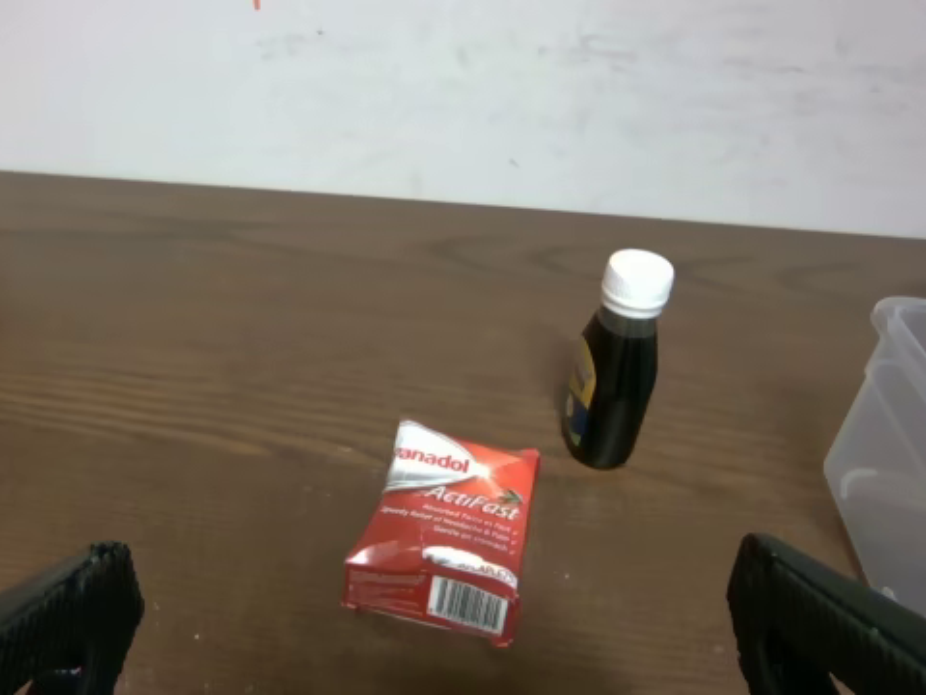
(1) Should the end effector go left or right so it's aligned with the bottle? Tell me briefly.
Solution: Right, I think.
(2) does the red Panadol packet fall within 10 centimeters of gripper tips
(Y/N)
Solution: N
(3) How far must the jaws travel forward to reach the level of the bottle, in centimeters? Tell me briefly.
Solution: About 18.6 centimeters, forward only.
